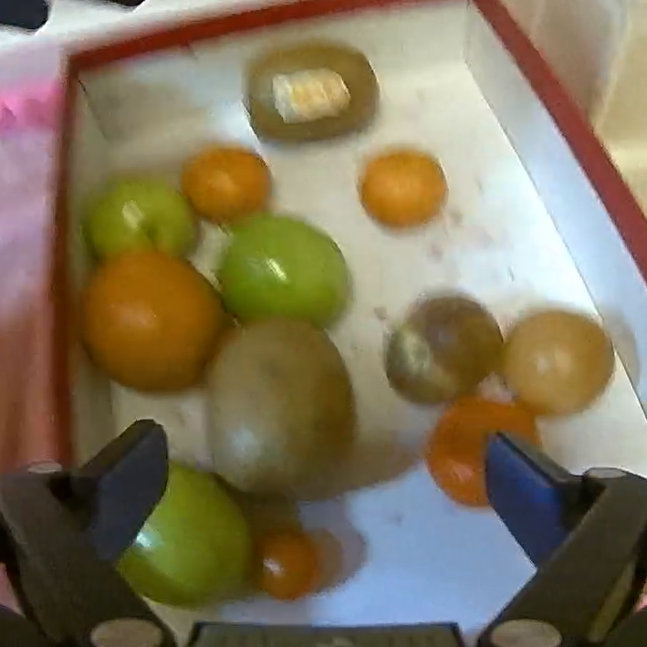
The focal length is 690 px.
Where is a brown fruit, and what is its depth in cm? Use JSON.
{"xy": [557, 353], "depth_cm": 24.6}
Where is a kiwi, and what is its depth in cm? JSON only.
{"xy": [278, 386], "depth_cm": 23.1}
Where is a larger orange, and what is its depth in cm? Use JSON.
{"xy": [455, 453], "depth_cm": 23.9}
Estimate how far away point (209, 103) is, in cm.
37.5
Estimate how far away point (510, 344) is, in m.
0.258
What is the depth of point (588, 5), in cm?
32.4
